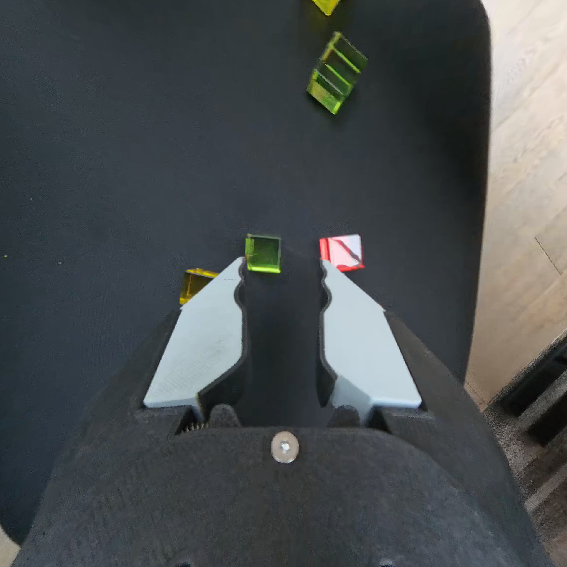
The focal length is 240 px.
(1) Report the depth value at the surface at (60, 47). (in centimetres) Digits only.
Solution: 15.7
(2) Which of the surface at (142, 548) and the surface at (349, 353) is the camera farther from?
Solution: surface at (349, 353)
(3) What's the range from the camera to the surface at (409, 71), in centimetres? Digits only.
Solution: 17.1
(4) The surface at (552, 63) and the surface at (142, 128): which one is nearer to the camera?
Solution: surface at (142, 128)
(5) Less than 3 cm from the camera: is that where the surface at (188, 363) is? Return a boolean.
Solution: false
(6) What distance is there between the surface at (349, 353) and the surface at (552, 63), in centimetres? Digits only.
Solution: 112.9
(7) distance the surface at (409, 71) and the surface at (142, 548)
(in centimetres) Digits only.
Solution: 26.1
